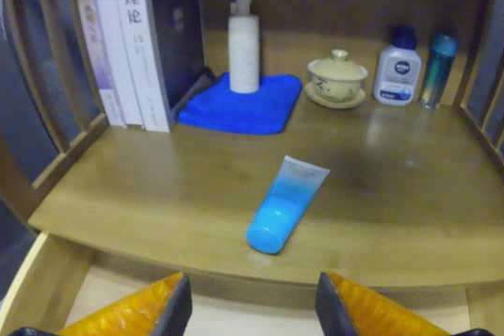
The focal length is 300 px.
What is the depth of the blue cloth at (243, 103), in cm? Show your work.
True size: about 14.0 cm
Opposite edges: (188, 101), (294, 105)
Size in the image = sqrt((294 - 188)^2 + (105 - 101)^2) = 106 px
Distance = focal length * true size / size in the image = 300 * 14.0 / 106 = 39.6 cm
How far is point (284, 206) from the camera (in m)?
0.231
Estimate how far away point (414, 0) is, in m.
0.333
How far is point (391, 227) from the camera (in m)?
0.241
